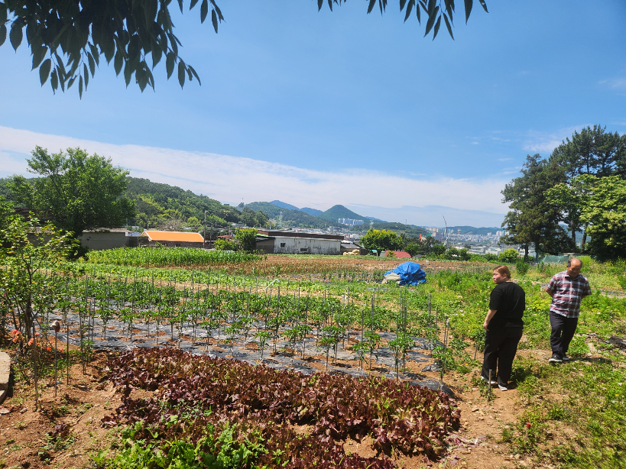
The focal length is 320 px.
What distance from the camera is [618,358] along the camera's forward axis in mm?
5594

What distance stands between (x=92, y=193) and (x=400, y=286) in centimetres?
3366

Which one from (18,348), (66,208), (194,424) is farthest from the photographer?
(66,208)

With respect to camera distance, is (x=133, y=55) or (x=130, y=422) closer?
(x=133, y=55)

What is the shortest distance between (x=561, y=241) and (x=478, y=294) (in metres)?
41.3

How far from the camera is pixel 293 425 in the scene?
4.17 meters

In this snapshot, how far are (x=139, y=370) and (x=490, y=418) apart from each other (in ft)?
17.4

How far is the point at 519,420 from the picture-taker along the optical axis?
3957mm

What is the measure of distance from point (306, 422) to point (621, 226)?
120 feet

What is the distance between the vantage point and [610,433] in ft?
11.0

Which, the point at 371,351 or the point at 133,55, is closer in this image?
the point at 133,55

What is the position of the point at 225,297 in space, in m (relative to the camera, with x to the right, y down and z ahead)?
(-2.98, 2.16, 10.95)

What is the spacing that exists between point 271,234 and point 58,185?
1146 inches

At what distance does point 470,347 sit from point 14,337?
9.20 metres

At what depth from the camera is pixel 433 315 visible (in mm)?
9453

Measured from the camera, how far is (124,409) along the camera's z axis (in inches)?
160

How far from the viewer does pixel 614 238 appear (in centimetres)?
2873

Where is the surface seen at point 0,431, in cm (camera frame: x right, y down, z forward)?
(-340, 214, 348)

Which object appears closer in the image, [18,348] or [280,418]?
[280,418]

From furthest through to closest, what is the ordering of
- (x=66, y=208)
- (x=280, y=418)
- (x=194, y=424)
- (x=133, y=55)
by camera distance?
(x=66, y=208) → (x=280, y=418) → (x=194, y=424) → (x=133, y=55)

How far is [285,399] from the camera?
14.4 feet

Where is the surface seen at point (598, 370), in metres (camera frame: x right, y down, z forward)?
(4.48, 2.14, 5.02)

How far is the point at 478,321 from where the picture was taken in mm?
7859
